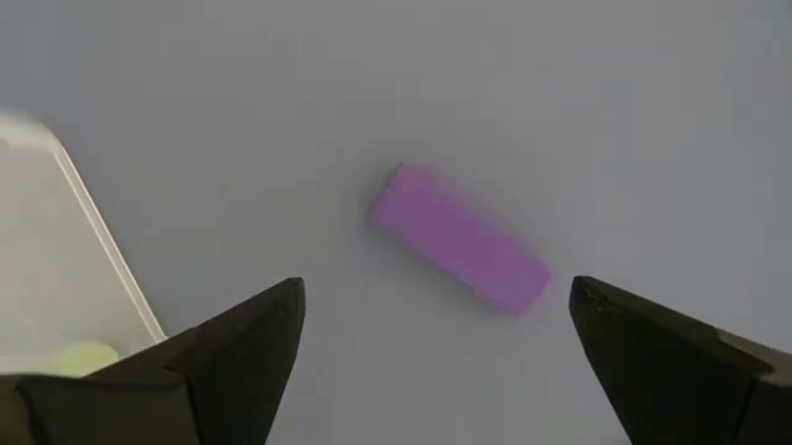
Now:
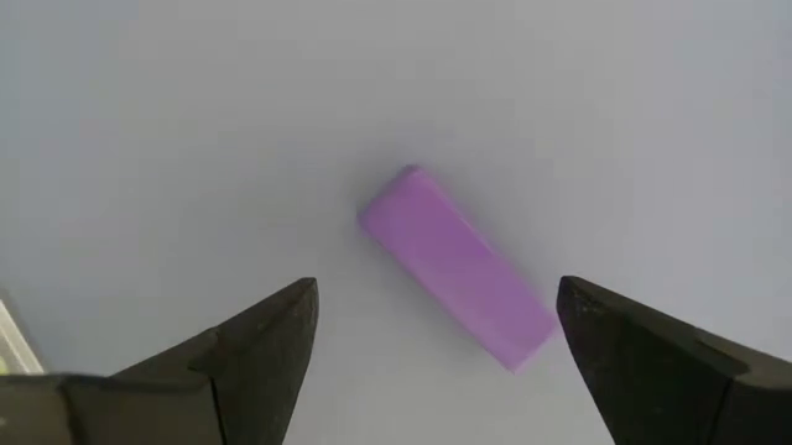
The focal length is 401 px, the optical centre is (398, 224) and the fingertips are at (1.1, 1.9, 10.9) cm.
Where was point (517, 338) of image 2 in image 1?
[519, 291]
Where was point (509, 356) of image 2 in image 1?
[511, 306]
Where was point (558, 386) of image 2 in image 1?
[563, 330]
